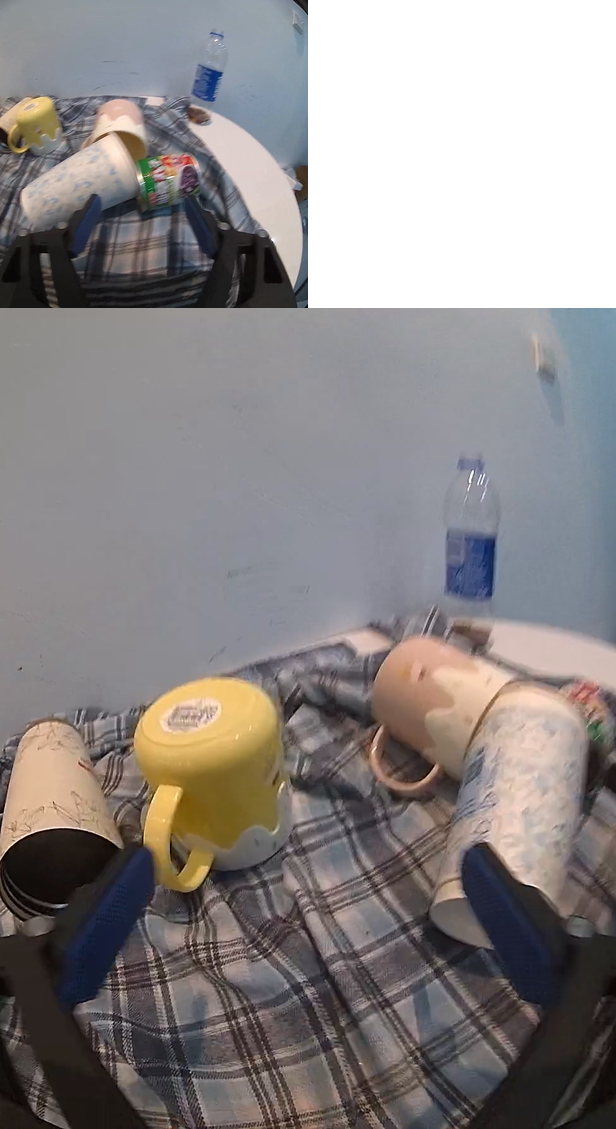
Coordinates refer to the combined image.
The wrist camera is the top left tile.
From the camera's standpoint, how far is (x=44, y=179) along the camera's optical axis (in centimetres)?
12.1

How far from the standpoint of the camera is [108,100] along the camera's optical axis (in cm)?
38.4

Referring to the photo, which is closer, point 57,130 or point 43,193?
point 43,193

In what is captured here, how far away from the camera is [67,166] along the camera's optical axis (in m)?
0.13

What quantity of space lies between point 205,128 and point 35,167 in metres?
0.38

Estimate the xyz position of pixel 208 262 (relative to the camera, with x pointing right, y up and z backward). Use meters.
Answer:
(0.072, -0.134, -0.135)

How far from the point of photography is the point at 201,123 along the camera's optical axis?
14.07 inches

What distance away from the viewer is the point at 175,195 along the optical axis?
0.494 feet

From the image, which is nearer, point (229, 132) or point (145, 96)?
point (229, 132)

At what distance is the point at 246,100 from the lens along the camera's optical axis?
1.488ft

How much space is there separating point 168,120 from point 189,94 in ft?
0.69

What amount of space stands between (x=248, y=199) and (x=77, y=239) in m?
0.27

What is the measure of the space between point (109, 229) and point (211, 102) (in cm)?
32.2

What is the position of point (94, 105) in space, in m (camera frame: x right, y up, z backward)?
(-0.150, 0.124, -0.335)

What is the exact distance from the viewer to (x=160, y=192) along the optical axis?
0.14 m

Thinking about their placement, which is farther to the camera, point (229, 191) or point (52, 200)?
point (229, 191)

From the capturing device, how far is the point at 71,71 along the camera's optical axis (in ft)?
1.08
